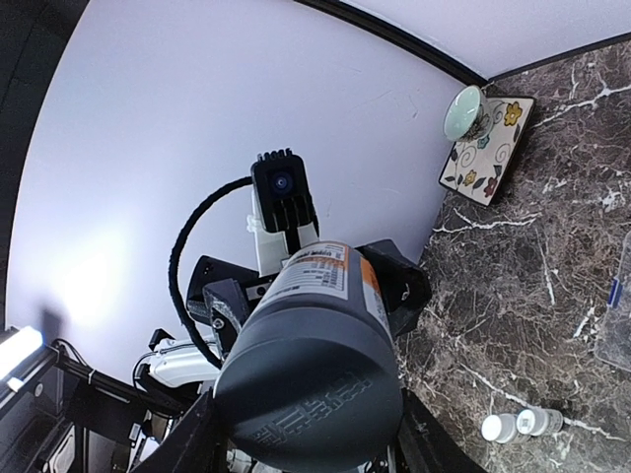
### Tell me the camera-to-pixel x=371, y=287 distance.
13 centimetres

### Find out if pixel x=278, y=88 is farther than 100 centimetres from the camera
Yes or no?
no

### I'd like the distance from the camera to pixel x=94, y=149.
62 centimetres

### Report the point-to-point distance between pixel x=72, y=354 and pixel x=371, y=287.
88 centimetres

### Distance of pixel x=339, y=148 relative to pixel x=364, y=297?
61 centimetres

